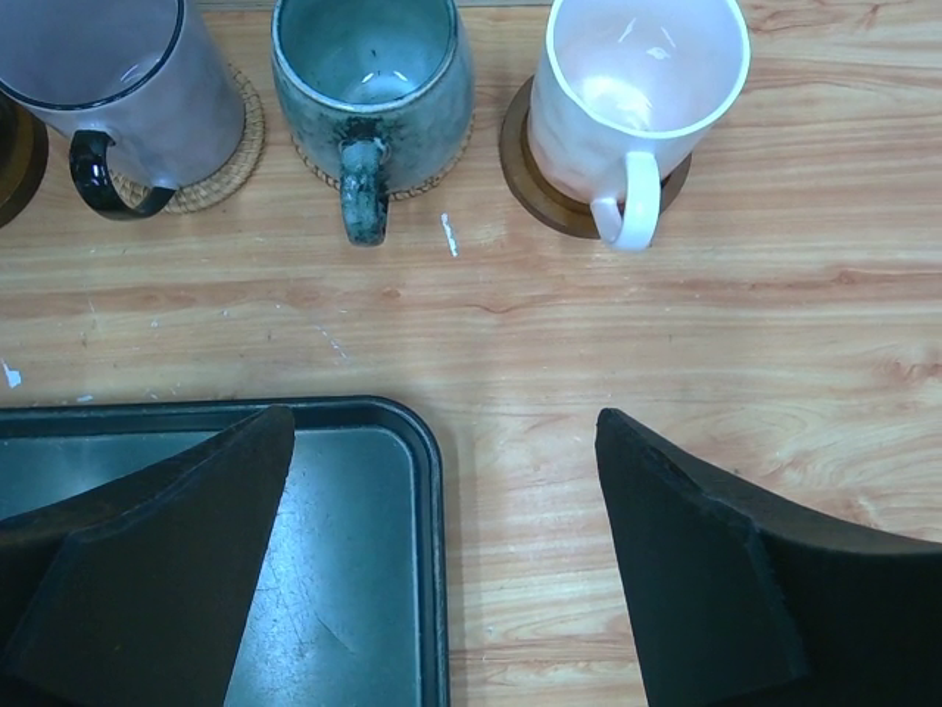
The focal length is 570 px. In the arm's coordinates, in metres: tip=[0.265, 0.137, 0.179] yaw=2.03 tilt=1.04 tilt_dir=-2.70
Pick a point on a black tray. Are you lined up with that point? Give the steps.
Black tray: at (348, 617)
Where the gripper would land if it went straight down: (449, 438)
Offset right in the picture ≈ -0.052 m
Offset up in the picture ≈ -0.092 m
Picture right, in the arm's axes = (cos(yaw), sin(yaw)) = (cos(2.03), sin(2.03)) = (-0.443, 0.896)
Picture up, in the arm's axes = (-sin(yaw), cos(yaw)) = (-0.896, -0.443)
Move = offset right * picture right + offset up * picture up = -0.052 * (-0.443, 0.896) + (-0.092) * (-0.896, -0.443) = (0.105, -0.006) m
New position = tip + move = (0.265, 0.137) + (0.105, -0.006) = (0.370, 0.131) m
Distance to move = sqrt(0.105^2 + (-0.006)^2) = 0.105 m
Lined up (within 0.02 m)? 0.105 >= 0.02, so no
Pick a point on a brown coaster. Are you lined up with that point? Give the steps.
Brown coaster: at (551, 206)
Where the gripper would land if it went straight down: (449, 438)
Offset right in the picture ≈ 0.057 m
Offset up in the picture ≈ 0.128 m
Picture right, in the arm's axes = (cos(yaw), sin(yaw)) = (cos(2.03), sin(2.03)) = (-0.443, 0.896)
Picture up, in the arm's axes = (-sin(yaw), cos(yaw)) = (-0.896, -0.443)
Move = offset right * picture right + offset up * picture up = 0.057 * (-0.443, 0.896) + 0.128 * (-0.896, -0.443) = (-0.140, -0.006) m
New position = tip + move = (0.265, 0.137) + (-0.140, -0.006) = (0.125, 0.131) m
Distance to move = sqrt((-0.140)^2 + (-0.006)^2) = 0.140 m
Lined up (within 0.02 m)? 0.140 >= 0.02, so no
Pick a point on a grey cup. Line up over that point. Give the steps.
Grey cup: at (374, 74)
Where the gripper would land if it went straight down: (449, 438)
Offset right in the picture ≈ -0.042 m
Offset up in the picture ≈ 0.201 m
Picture right, in the arm's axes = (cos(yaw), sin(yaw)) = (cos(2.03), sin(2.03)) = (-0.443, 0.896)
Picture up, in the arm's axes = (-sin(yaw), cos(yaw)) = (-0.896, -0.443)
Move = offset right * picture right + offset up * picture up = -0.042 * (-0.443, 0.896) + 0.201 * (-0.896, -0.443) = (-0.161, -0.127) m
New position = tip + move = (0.265, 0.137) + (-0.161, -0.127) = (0.104, 0.010) m
Distance to move = sqrt((-0.161)^2 + (-0.127)^2) = 0.205 m
Lined up to begin with (within 0.02 m)? 0.205 >= 0.02, so no
